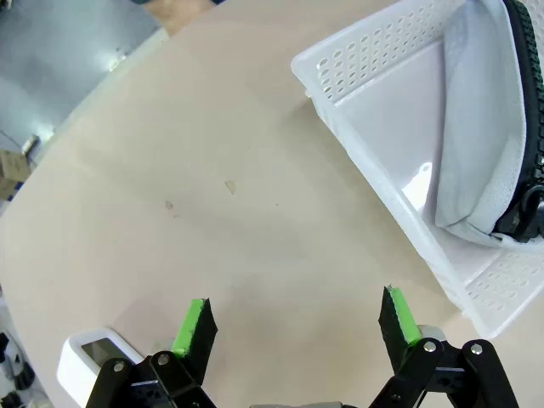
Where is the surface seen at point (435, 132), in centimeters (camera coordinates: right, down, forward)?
(13.9, -6.5, 23.2)

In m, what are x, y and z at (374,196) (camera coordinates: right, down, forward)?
(0.081, -0.009, 0.236)

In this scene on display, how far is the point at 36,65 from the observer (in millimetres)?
1071

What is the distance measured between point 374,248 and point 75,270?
0.979ft

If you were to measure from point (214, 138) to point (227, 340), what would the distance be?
176 millimetres

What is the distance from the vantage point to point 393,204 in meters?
0.16

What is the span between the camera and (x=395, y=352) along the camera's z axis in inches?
4.11

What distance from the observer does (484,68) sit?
17.5 cm

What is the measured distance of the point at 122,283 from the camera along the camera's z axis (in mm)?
268

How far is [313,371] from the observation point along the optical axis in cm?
22.9

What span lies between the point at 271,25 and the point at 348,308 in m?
0.27

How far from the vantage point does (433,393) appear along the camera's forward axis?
0.21 m

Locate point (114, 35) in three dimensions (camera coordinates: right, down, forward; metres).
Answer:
(-0.802, -0.883, 1.252)

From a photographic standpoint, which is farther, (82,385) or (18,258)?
(18,258)

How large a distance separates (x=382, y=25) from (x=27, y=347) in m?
0.53

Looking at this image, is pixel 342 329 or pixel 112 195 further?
pixel 112 195

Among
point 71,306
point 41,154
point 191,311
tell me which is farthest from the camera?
point 41,154

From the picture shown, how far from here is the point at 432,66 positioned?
0.24 metres

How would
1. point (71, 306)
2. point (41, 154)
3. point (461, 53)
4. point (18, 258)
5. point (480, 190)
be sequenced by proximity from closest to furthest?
point (480, 190), point (461, 53), point (71, 306), point (18, 258), point (41, 154)

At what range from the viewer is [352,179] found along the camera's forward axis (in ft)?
0.79

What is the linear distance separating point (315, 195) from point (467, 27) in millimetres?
199

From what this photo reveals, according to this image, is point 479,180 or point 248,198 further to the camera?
point 248,198

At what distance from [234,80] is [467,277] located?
10.62 inches
